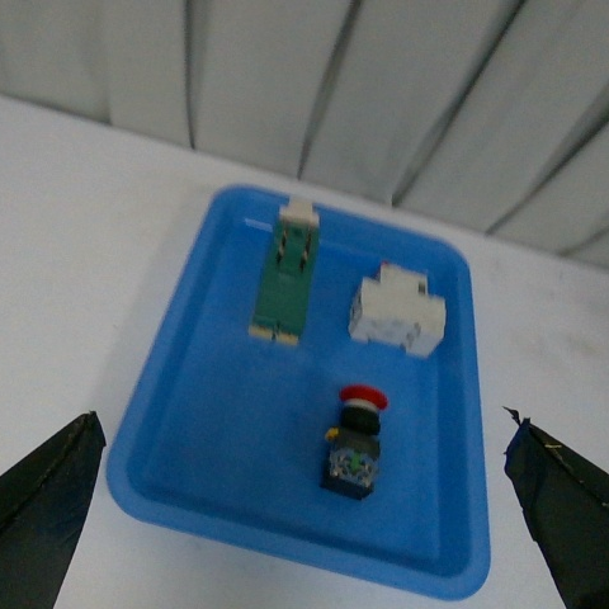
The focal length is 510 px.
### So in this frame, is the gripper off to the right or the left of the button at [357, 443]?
left

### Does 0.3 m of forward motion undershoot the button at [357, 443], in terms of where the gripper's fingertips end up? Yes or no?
no

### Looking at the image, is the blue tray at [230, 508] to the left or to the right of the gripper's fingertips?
left

